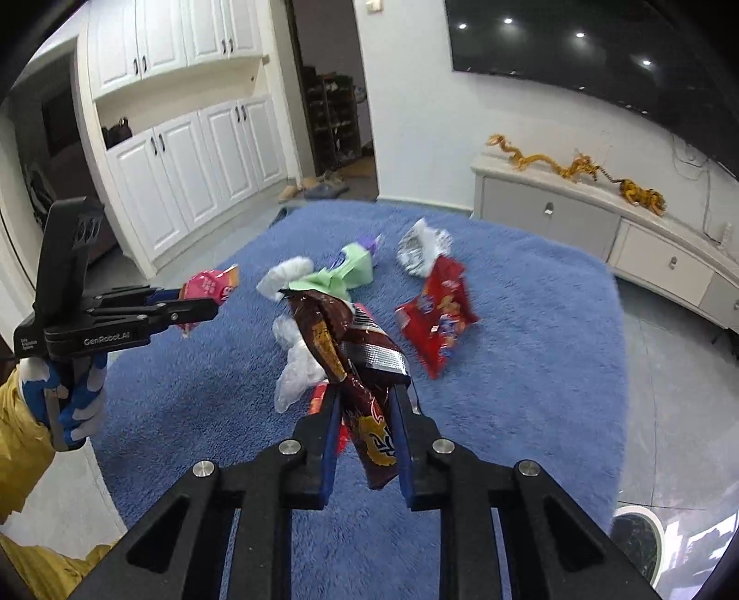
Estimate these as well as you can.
Input: Determine whether the spot at column 286, row 156 or the spot at column 190, row 217 is closer to the camera.
Output: The closer one is the spot at column 190, row 217.
Input: Determine whether the spot at column 456, row 352 or the spot at column 398, row 400 is closer to the camera.
Output: The closer one is the spot at column 398, row 400.
Input: Determine whether the spot at column 309, row 149 or the spot at column 384, row 291 is closer to the camera.
Output: The closer one is the spot at column 384, row 291.
Input: How far does the spot at column 286, row 158 lie from the point of view of this shot? Report lengths in feet. No need to be exact.
Output: Roughly 7ft.
Input: Find the distance between the spot at column 456, row 352 and the spot at column 190, row 217. Report lengths in feet. No need to be exact.
Output: Straight line: 7ft.
